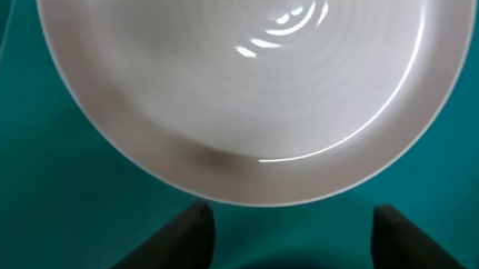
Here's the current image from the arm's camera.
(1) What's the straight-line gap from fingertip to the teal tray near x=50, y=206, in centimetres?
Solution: Something like 12.4 centimetres.
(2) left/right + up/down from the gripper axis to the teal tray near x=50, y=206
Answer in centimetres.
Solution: The sideways and vertical offset from the gripper's axis to the teal tray near x=50, y=206 is 10.7 centimetres to the left and 4.3 centimetres down.
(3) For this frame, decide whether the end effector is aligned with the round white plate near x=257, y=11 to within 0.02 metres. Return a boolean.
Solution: false
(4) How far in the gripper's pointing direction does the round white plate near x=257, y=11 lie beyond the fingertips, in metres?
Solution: About 0.098 metres, forward only.
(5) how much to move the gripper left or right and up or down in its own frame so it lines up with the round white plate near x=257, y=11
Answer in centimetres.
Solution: It's 1.7 centimetres to the left and 3.1 centimetres up.
